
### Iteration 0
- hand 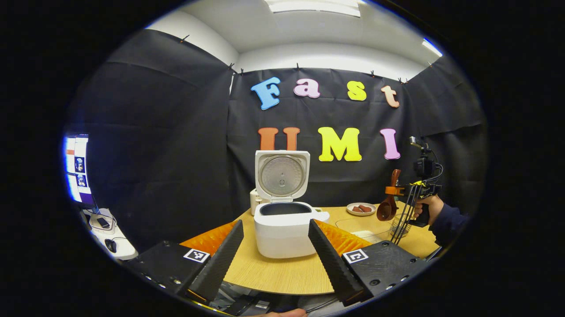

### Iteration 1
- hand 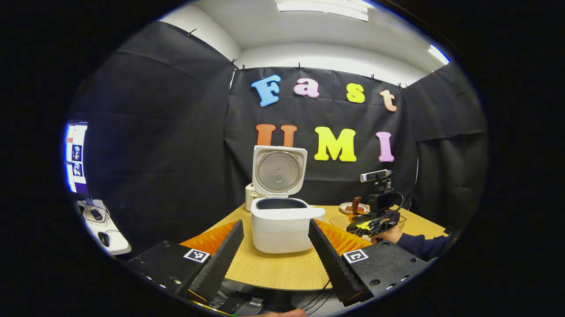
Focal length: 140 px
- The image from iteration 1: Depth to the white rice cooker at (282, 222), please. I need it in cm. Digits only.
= 32.1
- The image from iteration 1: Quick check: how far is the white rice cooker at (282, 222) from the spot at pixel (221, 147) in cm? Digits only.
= 82.0
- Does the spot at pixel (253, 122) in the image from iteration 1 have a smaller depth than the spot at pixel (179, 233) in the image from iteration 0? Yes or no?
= no
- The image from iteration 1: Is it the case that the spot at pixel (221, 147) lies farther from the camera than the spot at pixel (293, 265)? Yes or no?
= yes
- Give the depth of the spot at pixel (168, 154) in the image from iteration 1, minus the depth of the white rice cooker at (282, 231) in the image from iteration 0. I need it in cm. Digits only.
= 25.8
